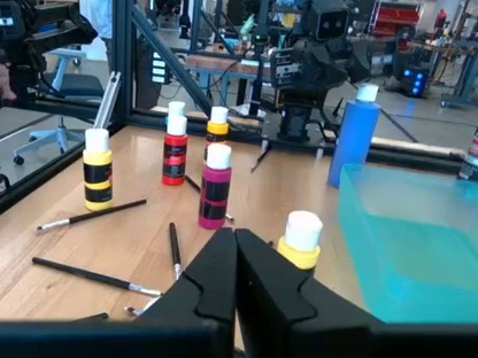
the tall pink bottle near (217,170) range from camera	425mm
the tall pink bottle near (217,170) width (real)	32mm
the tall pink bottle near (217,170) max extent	105mm
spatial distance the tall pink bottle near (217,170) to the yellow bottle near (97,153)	142mm
